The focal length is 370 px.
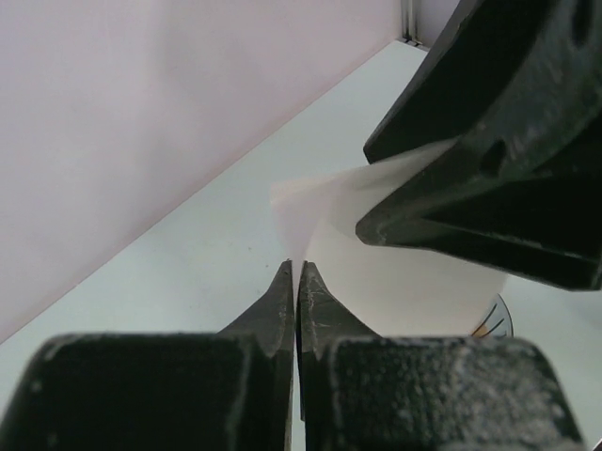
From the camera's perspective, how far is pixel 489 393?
31mm

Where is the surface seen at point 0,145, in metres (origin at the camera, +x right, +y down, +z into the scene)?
(-0.413, -0.113, 0.495)

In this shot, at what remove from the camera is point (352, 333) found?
0.081m

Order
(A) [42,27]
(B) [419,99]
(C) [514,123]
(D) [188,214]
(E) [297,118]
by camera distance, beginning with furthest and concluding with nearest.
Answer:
(E) [297,118] → (D) [188,214] → (A) [42,27] → (B) [419,99] → (C) [514,123]

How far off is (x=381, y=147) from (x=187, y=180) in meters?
0.623

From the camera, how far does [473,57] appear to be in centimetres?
11.8

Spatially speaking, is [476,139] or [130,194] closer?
[476,139]

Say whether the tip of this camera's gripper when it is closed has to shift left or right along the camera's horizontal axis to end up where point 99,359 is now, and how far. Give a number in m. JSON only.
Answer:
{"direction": "left", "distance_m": 0.017}

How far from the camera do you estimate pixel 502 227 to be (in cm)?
11.1

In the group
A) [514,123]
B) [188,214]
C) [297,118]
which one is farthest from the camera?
[297,118]

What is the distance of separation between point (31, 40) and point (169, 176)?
0.941 feet

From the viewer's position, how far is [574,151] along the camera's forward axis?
0.239ft

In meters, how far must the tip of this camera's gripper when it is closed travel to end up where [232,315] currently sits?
0.469

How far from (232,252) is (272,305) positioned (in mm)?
564

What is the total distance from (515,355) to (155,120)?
66.7 cm

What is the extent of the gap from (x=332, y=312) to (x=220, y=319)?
0.529m

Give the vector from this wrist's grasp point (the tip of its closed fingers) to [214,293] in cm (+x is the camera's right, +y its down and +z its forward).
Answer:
(-14.8, 9.2, 46.7)

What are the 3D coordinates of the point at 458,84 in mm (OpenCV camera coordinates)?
(54, -50, 127)

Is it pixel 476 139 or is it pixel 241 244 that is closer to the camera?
pixel 476 139

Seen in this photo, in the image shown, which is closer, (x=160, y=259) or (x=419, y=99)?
(x=419, y=99)

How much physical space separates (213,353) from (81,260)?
75.9 centimetres

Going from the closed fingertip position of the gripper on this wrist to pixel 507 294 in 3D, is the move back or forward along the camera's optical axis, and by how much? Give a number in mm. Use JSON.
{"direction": "forward", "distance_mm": 354}

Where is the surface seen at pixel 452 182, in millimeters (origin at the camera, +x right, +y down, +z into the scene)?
(39, -12, 97)

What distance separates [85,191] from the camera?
605mm

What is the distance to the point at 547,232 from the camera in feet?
0.341

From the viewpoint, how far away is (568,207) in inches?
3.97

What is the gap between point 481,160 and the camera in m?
0.087
